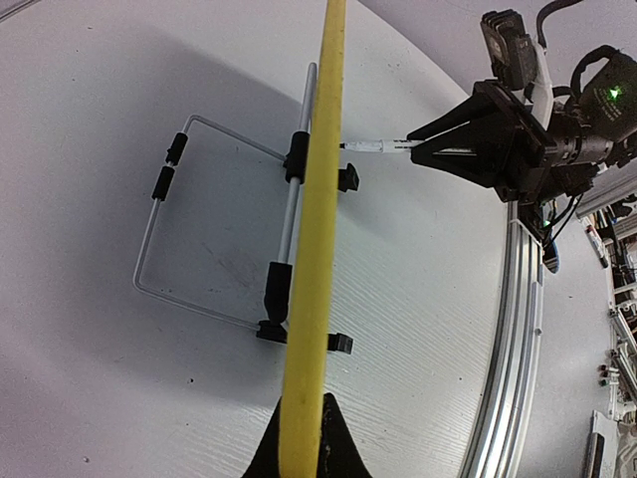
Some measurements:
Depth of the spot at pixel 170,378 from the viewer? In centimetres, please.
20.3 centimetres
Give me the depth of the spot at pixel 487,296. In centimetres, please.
39.4 centimetres
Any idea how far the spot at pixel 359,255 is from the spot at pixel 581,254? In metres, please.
0.660 metres
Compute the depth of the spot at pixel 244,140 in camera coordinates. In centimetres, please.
29.9 centimetres
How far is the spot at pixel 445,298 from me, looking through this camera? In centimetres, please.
35.4 centimetres
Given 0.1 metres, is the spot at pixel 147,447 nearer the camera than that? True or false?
false
